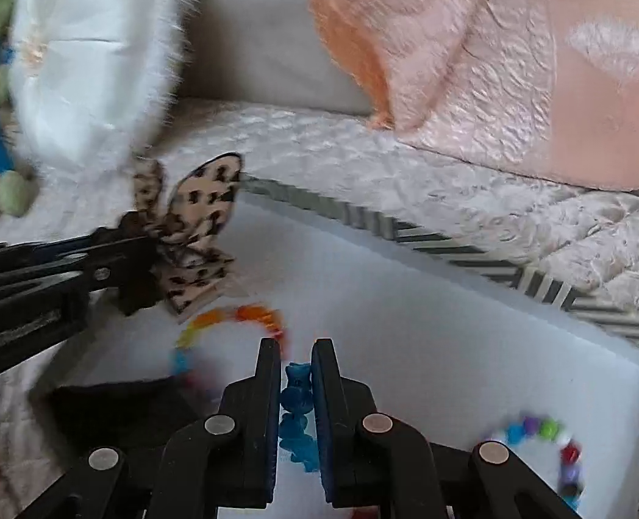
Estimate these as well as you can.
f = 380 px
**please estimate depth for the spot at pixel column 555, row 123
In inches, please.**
8.1 inches

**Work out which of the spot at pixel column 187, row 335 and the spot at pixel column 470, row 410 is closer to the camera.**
the spot at pixel column 470, row 410

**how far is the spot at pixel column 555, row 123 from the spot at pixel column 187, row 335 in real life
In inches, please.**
11.1 inches

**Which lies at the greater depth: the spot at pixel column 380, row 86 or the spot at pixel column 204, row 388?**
the spot at pixel column 380, row 86

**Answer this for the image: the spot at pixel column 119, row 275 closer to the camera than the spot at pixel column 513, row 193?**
yes

